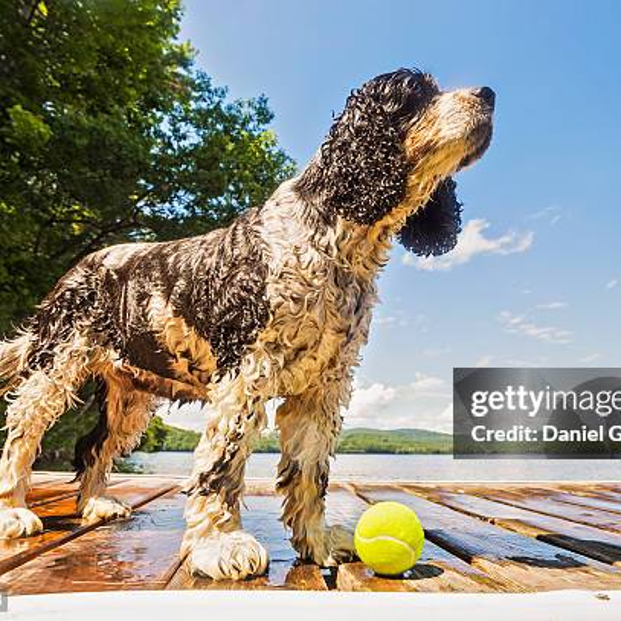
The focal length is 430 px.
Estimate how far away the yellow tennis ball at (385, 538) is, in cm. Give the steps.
Endpoints: (389, 500), (389, 576)
Physical span ≈ 7.1 cm
Span in the image = 576 − 500 = 76 px
Depth = focal length × physical span / span in the image = 430 × 7.1 / 76 = 40.2 cm
